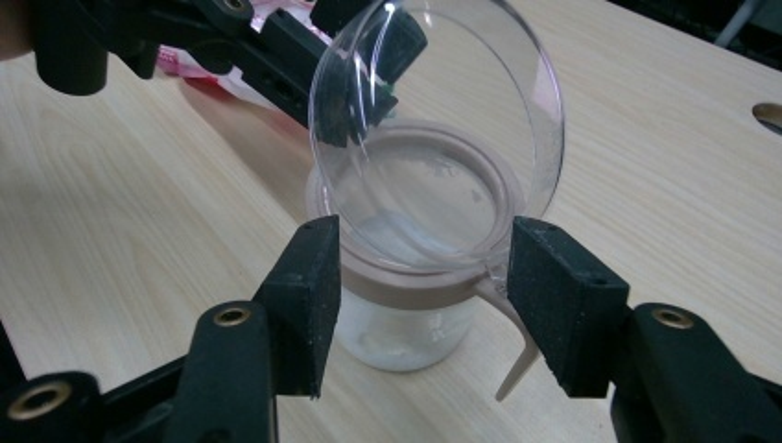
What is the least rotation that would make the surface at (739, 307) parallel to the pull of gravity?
90 deg
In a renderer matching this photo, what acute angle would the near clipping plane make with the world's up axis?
53 deg
